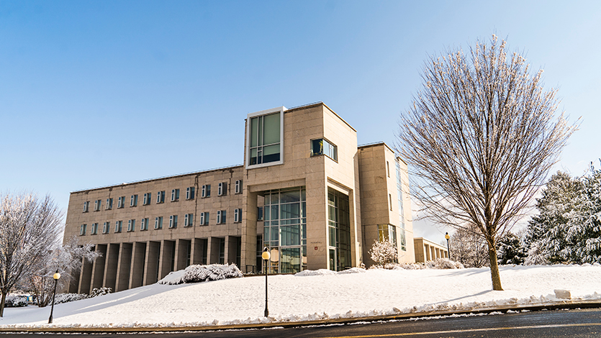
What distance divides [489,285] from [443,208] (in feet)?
16.3

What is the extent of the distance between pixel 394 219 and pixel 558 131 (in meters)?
24.5

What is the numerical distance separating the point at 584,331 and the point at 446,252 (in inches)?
2724

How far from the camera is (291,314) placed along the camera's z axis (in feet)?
55.5

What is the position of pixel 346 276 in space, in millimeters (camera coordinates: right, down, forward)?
(3135, 7322, 26125)

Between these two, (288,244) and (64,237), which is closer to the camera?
(288,244)

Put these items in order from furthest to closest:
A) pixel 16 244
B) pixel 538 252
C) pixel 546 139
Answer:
pixel 538 252, pixel 16 244, pixel 546 139

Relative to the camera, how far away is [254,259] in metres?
36.1

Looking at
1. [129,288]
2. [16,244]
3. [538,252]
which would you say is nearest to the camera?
[16,244]

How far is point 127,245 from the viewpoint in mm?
50844

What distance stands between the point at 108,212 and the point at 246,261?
27813 mm

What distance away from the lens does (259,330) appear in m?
13.9

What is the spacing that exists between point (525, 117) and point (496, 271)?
24.4 ft

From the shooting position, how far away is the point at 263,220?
37750mm

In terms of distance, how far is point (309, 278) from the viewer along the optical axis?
26281 millimetres

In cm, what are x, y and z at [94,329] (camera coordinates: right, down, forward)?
(-970, 758, 1809)

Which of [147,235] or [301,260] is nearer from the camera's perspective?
[301,260]

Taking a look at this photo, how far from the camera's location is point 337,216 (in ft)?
119

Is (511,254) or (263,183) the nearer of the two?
(263,183)

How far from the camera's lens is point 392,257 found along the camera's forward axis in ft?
120

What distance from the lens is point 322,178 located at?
1303 inches

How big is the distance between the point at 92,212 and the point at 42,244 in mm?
22380

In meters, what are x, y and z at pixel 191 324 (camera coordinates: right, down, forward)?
(-4.77, 6.79, 16.73)
